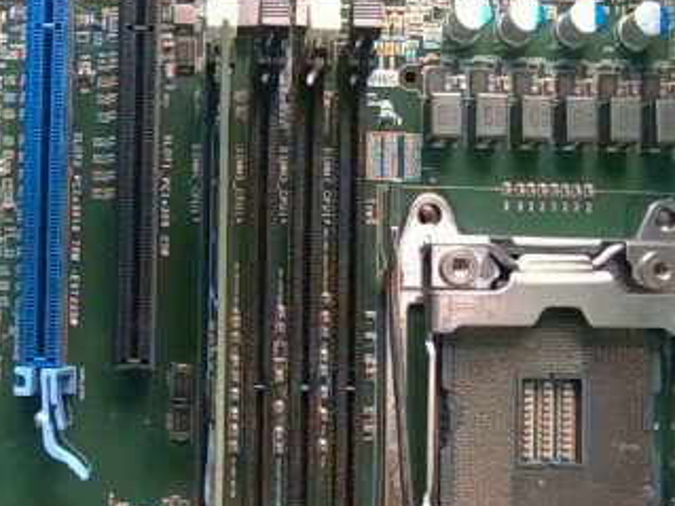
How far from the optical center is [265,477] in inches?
7.29

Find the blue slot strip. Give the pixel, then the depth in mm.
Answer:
(45, 161), 180 mm

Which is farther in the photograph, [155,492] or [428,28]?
[428,28]

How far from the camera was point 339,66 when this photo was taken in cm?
19.7

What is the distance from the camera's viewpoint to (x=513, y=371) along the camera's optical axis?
0.651 ft

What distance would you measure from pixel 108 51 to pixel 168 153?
0.028 m

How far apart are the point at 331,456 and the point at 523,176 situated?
0.080 metres

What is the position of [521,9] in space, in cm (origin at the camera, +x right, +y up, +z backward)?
(4.1, 5.5, -20.4)

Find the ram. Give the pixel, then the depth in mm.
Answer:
(219, 331), 184 mm

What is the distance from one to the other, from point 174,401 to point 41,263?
4.3 centimetres

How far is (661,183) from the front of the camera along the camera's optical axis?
0.701ft

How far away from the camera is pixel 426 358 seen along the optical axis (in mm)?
196

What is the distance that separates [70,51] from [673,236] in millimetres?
147

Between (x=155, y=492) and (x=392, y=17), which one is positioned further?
(x=392, y=17)

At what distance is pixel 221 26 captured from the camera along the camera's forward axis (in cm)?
17.9

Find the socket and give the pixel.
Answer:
(553, 394)

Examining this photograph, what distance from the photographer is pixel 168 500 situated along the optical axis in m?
0.183

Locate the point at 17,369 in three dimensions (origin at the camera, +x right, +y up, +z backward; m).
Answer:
(-0.068, -0.025, -0.170)

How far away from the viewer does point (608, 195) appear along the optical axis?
211 mm
